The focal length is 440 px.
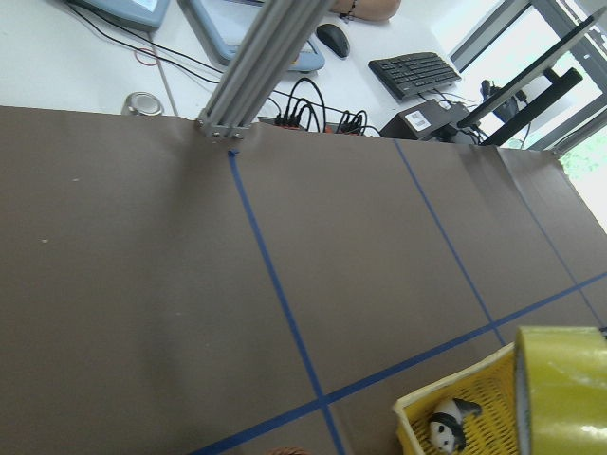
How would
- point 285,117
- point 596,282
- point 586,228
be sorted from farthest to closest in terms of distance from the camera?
1. point 586,228
2. point 596,282
3. point 285,117

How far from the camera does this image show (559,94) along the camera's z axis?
1.109 metres

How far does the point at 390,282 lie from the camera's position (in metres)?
0.661

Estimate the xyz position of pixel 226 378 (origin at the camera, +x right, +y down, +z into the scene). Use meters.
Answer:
(-0.079, 0.152, 0.448)

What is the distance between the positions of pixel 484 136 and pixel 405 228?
2.295 feet

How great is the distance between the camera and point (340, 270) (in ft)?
2.027

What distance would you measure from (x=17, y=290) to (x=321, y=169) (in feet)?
1.497

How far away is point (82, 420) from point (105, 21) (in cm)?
67.9

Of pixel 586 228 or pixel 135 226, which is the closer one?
pixel 135 226

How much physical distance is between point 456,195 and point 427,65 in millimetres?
701

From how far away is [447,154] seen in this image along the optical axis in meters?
0.990

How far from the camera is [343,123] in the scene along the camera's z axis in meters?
0.933

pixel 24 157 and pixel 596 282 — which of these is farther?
pixel 596 282

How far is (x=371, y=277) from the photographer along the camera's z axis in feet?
2.117

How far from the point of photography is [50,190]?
0.450 m

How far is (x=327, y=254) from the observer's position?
0.620 m

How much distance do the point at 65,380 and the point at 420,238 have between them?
57.5cm

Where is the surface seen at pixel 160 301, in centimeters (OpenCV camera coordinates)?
(-14.7, 7.5, 45.3)

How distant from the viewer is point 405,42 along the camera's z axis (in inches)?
58.83

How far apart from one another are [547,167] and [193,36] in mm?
1068

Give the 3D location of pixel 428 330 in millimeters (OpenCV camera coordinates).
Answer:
(185, 150, 652)

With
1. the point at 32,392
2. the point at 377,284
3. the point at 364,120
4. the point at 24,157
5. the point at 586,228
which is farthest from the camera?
the point at 586,228

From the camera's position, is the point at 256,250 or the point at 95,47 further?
the point at 95,47
